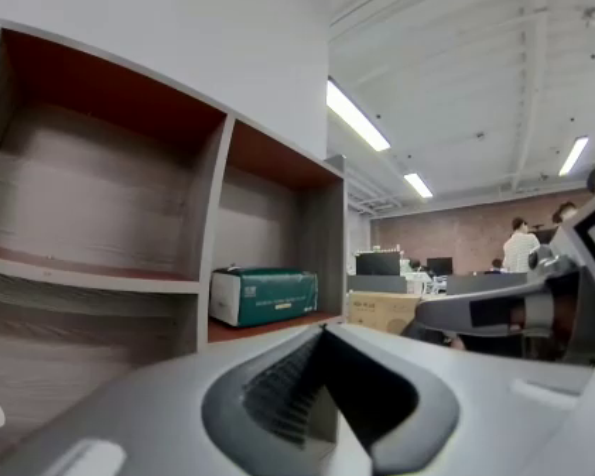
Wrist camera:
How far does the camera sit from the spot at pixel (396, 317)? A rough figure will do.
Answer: Approx. 1.9 m.
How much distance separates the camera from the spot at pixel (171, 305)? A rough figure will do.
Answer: Approx. 0.3 m.
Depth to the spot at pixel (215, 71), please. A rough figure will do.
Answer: Approx. 0.4 m.
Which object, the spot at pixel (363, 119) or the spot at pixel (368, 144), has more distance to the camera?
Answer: The spot at pixel (368, 144).
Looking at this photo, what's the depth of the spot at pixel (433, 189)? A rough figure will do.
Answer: Approx. 3.9 m.
